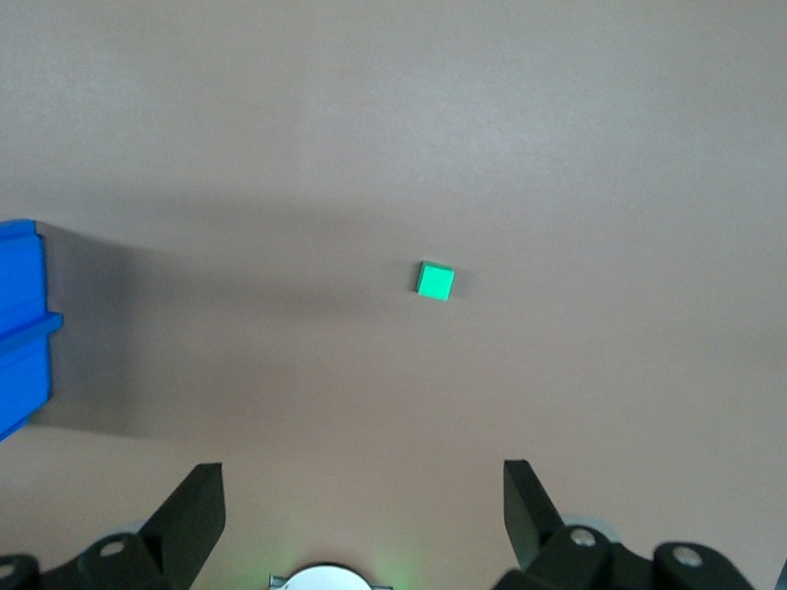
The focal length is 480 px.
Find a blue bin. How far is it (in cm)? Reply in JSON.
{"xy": [28, 325], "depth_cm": 56.4}
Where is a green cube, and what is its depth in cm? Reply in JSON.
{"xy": [435, 279], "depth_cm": 55.9}
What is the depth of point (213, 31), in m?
0.515
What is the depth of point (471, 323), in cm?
60.9
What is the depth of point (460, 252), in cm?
58.4
